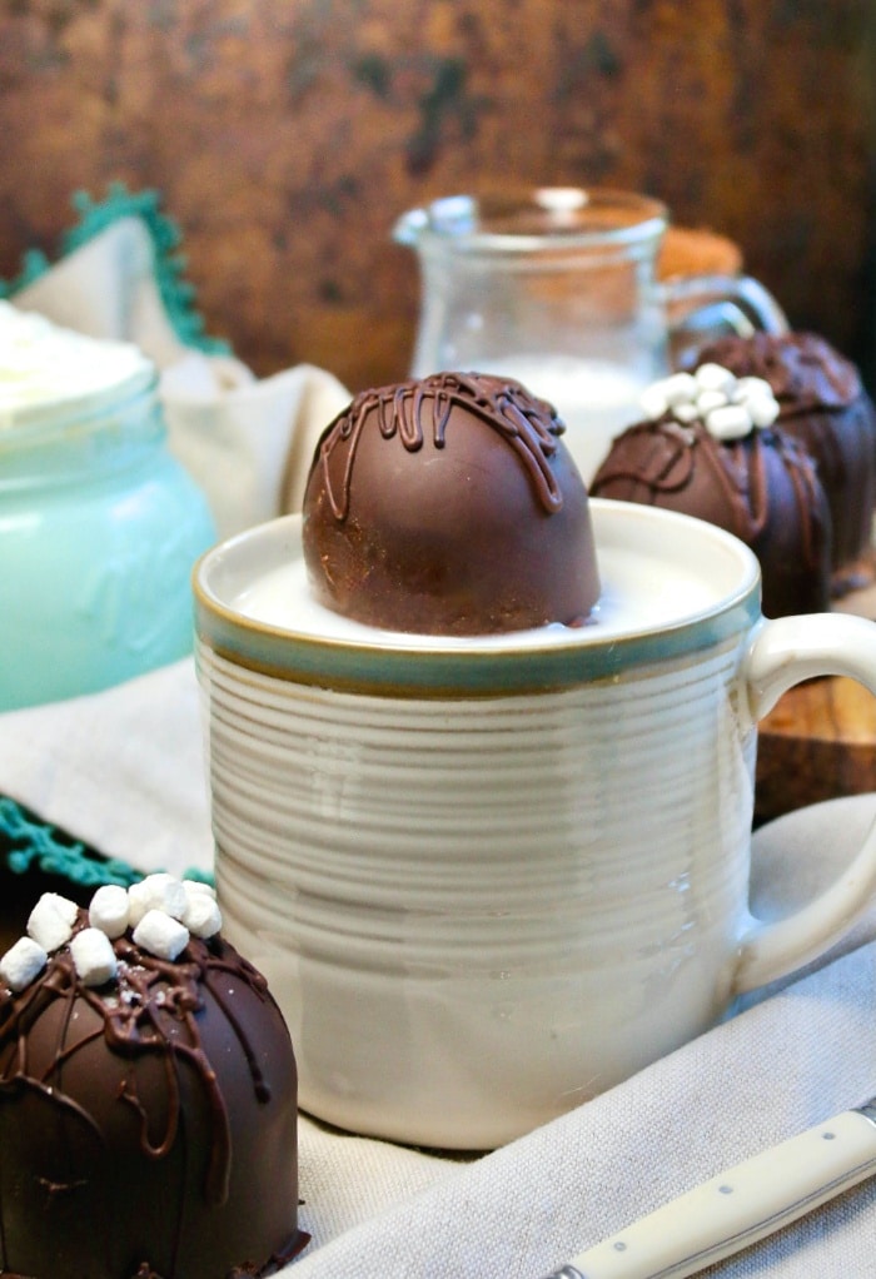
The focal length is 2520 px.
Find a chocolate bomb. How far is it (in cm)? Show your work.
Pixel: (449, 512)
Opposite edges: (308, 478), (592, 545)
Size in pixels = √((592 − 308)² + (545 − 478)²) = 292 px
Actual size ≈ 5.0 cm
Distance from the camera = focal length × actual size / size in pixels = 2520 × 5.0 / 292 = 43.2 cm
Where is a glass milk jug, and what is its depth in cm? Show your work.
Pixel: (566, 299)
Opposite edges: (397, 238), (780, 331)
Size in pixels = √((780 − 397)² + (331 − 238)²) = 394 px
Actual size ≈ 10.3 cm
Distance from the camera = focal length × actual size / size in pixels = 2520 × 10.3 / 394 = 65.9 cm
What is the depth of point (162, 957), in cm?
40.3
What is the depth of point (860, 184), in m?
0.794
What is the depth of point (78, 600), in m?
0.531
